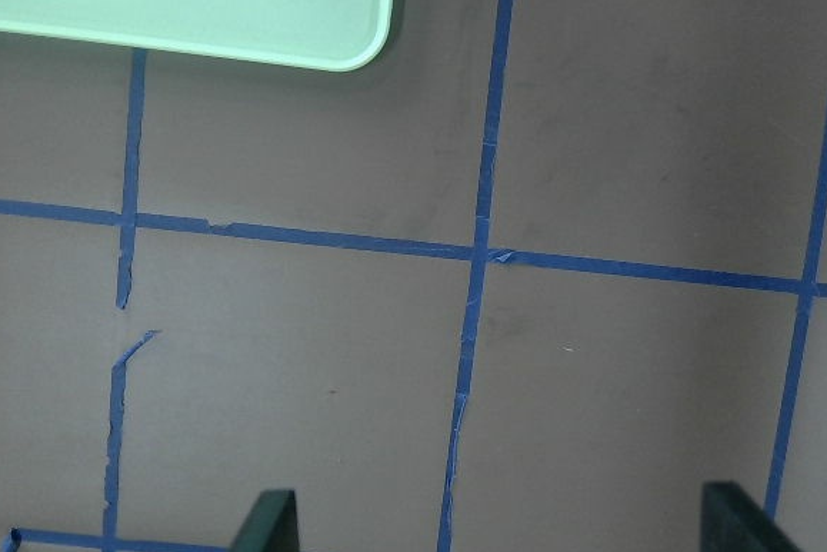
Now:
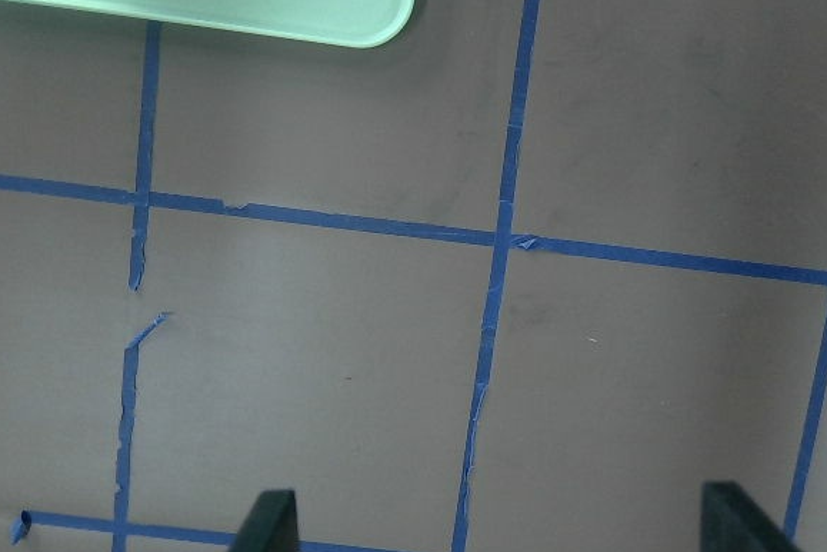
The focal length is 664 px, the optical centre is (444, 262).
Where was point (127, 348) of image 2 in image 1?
[115, 365]
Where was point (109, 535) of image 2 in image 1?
[98, 551]
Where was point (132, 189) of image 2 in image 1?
[118, 210]
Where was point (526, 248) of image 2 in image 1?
[502, 261]
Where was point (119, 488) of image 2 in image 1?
[107, 504]
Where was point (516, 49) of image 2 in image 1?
[489, 71]
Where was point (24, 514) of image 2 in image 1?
[14, 532]
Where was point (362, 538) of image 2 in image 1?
[347, 549]
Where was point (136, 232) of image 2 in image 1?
[123, 252]
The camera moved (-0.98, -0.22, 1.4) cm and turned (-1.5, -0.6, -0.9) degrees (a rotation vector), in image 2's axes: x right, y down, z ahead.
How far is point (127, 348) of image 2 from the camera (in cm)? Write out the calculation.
In image 1: (115, 365)
Lens distortion: small
With the camera's turn undone = (115, 365) rotated by (1.5, 0.6, 0.9) degrees = (123, 342)
Parallax in y = 342 - 348 = -6 px, too small to triangulate
Estimated depth: about 45.7 cm
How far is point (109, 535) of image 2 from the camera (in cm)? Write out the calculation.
In image 1: (98, 551)
Lens distortion: small
With the camera's turn undone = (98, 551) rotated by (1.5, 0.6, 0.9) degrees = (106, 524)
Parallax in y = 524 - 535 = -11 px
Pixels from centre = 524 - 262 = 262 px
Depth = (focal length * move down - pixels from centre * move ahead) / parallax = (664 * (-0.22) - 262 * 1.4) / (-11) = (-146.08 - 366.8) / (-11) = -512.88 / (-11) = 46.6 cm
